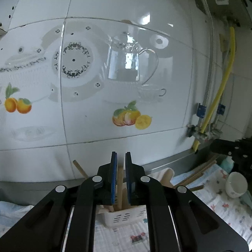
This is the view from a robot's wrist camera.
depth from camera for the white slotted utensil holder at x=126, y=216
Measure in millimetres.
208 mm
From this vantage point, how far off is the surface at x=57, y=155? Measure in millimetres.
223 mm
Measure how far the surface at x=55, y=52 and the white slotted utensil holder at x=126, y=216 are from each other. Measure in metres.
0.350 m
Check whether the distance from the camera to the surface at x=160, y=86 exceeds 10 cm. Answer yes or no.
Yes
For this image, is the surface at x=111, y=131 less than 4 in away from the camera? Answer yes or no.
No
